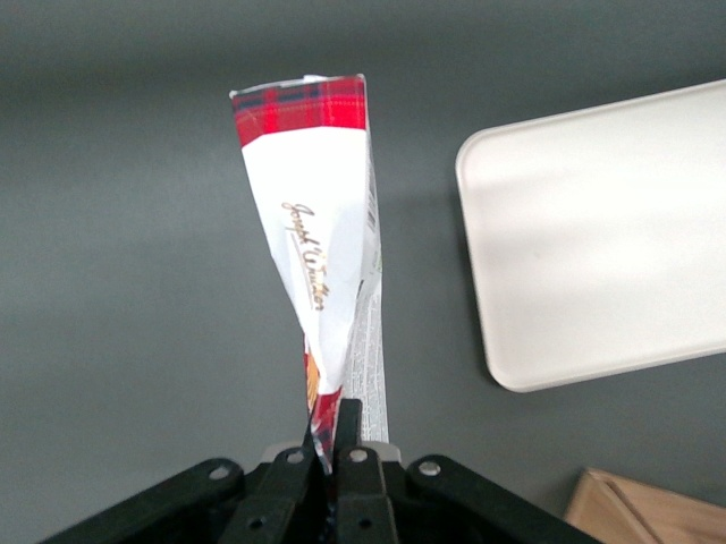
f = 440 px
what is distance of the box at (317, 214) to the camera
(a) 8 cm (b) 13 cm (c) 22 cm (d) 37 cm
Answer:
(b) 13 cm
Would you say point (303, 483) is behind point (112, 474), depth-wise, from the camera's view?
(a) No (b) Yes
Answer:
(a) No
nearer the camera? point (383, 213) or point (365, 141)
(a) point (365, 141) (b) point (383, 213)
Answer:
(a) point (365, 141)
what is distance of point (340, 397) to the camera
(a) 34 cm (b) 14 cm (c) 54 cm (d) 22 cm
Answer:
(b) 14 cm
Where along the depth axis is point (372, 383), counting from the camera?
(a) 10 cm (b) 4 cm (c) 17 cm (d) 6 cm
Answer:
(c) 17 cm
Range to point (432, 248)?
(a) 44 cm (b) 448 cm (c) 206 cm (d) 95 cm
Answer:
(a) 44 cm
